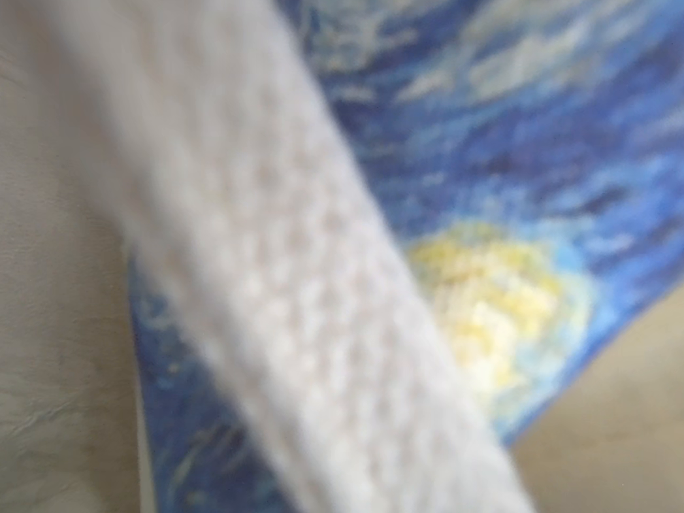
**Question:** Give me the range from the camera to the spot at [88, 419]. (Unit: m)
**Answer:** 0.121 metres

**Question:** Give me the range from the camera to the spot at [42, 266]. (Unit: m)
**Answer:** 0.125 metres

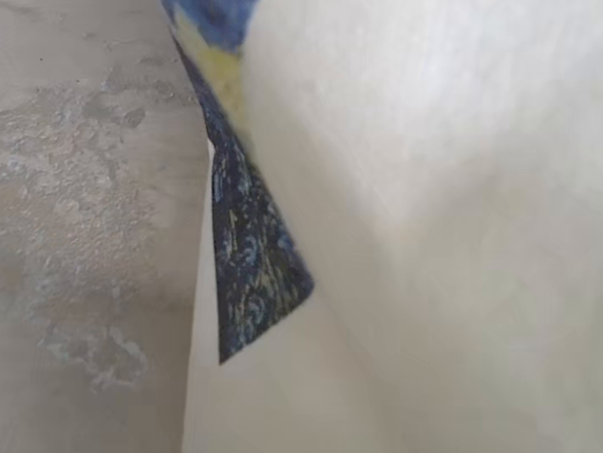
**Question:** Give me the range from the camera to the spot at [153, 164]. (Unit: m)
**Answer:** 0.215 metres

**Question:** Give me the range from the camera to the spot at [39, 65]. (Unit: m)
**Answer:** 0.227 metres

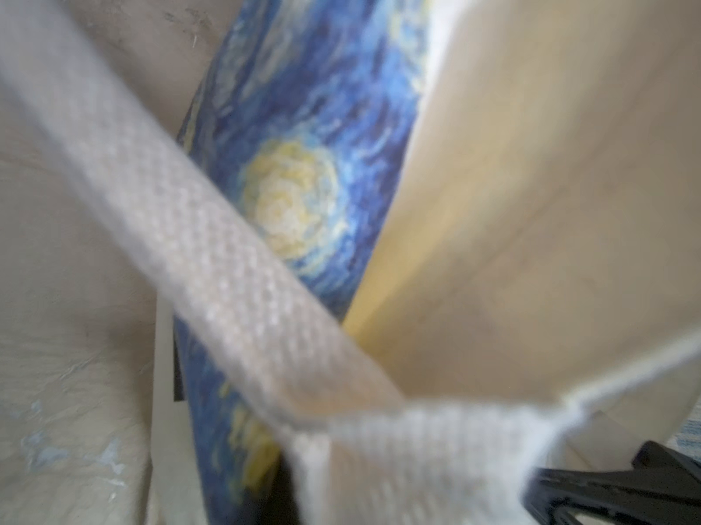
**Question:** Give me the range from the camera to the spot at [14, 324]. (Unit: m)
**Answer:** 0.112 metres

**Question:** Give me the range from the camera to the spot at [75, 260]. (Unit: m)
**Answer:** 0.131 metres

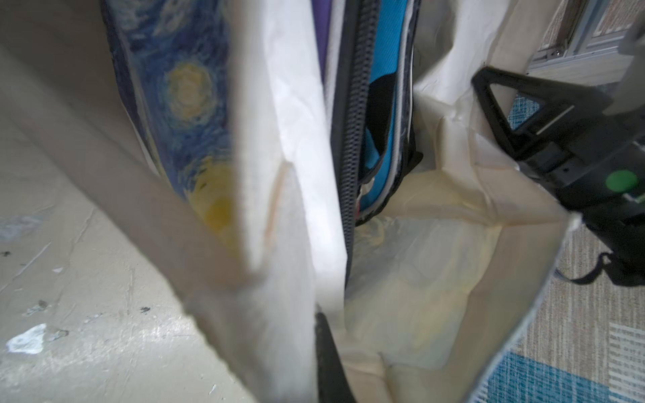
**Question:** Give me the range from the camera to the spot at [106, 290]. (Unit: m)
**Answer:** 0.177 metres

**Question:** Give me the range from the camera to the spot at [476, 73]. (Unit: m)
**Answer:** 0.195 metres

